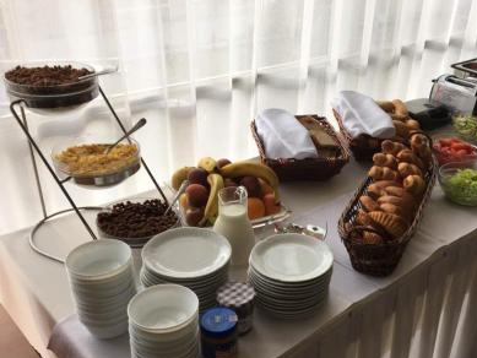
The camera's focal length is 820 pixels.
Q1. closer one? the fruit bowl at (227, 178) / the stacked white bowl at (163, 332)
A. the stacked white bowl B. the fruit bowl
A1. A.

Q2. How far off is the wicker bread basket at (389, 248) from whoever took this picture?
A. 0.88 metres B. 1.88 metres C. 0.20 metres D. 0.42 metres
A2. B.

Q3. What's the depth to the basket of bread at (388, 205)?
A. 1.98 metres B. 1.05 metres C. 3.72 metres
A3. A.

